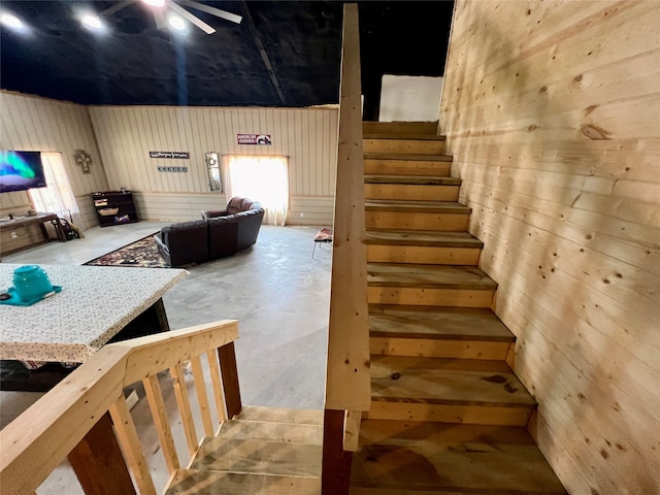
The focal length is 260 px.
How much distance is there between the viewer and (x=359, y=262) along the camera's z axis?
82 cm

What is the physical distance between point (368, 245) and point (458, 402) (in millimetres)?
1011

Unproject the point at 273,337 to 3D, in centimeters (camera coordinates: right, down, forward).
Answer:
(-61, 98, 281)

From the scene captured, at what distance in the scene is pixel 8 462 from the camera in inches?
18.7

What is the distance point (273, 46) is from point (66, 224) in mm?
5870

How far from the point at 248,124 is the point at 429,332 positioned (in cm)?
687

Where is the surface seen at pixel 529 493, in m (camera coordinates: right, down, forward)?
(0.79, 0.97, 1.02)

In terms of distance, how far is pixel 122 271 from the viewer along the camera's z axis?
7.84ft

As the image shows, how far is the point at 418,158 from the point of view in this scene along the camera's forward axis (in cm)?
229

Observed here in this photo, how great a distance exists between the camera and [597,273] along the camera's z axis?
0.94 m

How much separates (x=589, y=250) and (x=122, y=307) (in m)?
2.64

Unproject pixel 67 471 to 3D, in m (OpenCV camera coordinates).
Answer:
(-1.59, 1.36, 1.56)

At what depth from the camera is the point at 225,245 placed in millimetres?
4867

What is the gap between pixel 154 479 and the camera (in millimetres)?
1521

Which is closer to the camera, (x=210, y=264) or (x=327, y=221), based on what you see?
(x=210, y=264)

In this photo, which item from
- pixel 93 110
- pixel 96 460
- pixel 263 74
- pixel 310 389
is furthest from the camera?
pixel 93 110

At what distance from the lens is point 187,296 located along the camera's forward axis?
362 centimetres

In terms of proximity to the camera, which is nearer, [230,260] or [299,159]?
[230,260]

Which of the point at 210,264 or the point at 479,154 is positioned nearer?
the point at 479,154

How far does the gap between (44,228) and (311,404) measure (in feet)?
23.6

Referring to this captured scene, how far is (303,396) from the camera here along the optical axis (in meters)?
2.13

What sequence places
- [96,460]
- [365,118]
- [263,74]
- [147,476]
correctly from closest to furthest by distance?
[96,460], [147,476], [365,118], [263,74]

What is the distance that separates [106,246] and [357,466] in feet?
21.3
